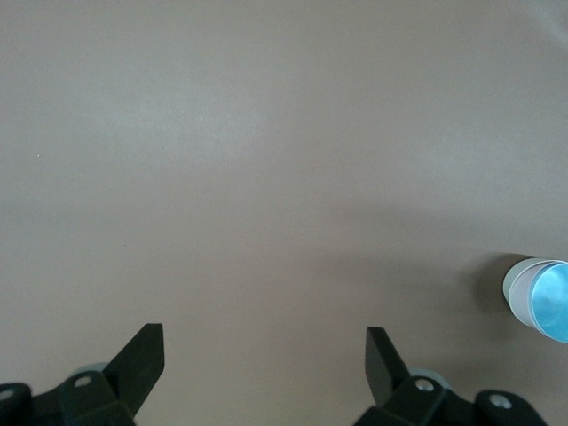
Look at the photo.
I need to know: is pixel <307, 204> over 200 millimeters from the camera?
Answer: yep
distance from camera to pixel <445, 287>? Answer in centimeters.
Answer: 59.5
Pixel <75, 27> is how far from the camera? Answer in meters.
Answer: 0.551
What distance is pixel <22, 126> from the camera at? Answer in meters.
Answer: 0.573
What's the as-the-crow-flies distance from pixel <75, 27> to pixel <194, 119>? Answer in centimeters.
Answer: 23.9
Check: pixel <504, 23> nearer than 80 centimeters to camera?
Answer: yep
